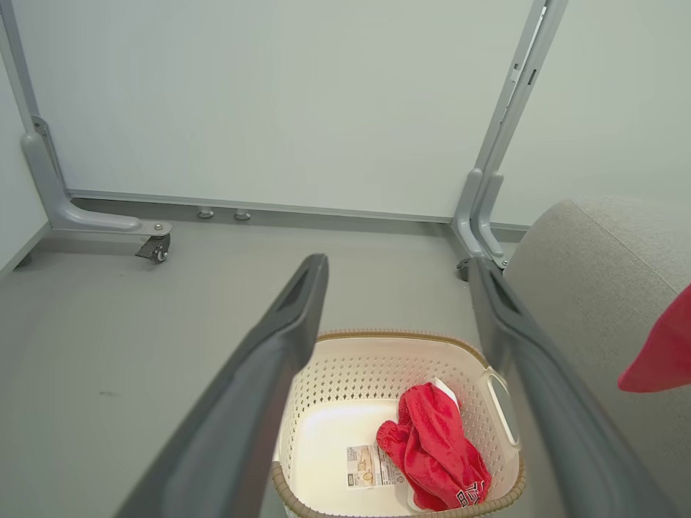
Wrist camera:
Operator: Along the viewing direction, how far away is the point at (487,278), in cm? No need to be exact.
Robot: 9 centimetres.
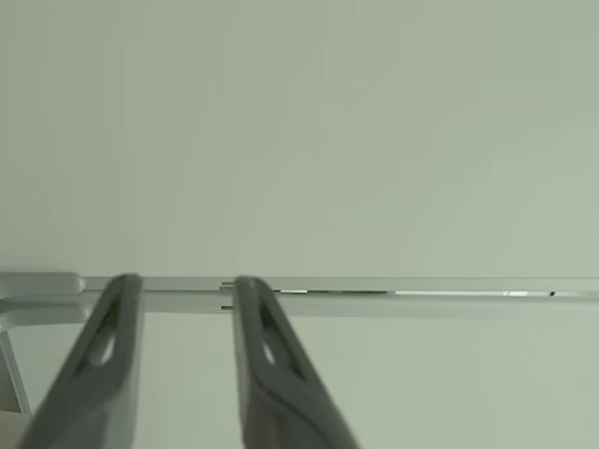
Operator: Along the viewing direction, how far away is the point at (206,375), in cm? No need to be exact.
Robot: 106 centimetres.
